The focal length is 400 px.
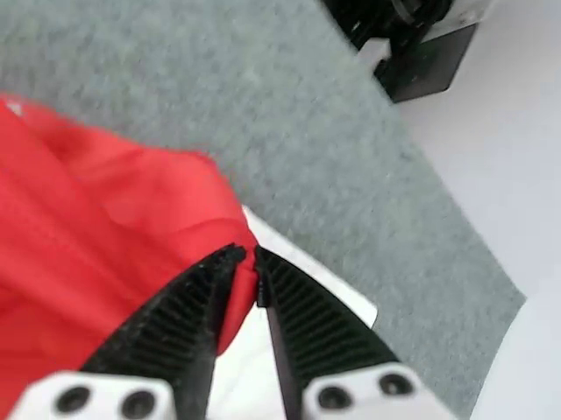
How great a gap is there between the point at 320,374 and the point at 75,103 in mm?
245

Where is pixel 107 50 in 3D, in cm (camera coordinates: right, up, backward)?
(-11.3, 10.4, -27.0)

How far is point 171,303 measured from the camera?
0.105 metres

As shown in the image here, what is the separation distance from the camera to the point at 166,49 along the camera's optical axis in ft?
0.953

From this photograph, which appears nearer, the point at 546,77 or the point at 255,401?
the point at 255,401

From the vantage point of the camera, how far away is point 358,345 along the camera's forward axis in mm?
91

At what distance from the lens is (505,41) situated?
797 mm

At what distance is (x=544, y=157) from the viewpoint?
59.9cm

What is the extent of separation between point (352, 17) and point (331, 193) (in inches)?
32.52

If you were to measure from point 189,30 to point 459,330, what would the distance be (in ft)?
1.385

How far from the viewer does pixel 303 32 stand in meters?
0.352

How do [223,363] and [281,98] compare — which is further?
[281,98]

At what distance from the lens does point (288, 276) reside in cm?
11.8

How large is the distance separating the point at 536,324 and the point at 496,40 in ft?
1.967

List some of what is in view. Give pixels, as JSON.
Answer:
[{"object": "red cloth", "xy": [95, 227]}]

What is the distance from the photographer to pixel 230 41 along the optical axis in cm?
31.6

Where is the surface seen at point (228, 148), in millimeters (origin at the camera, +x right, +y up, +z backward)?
(-37, 44, -313)

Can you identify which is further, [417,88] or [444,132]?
[417,88]
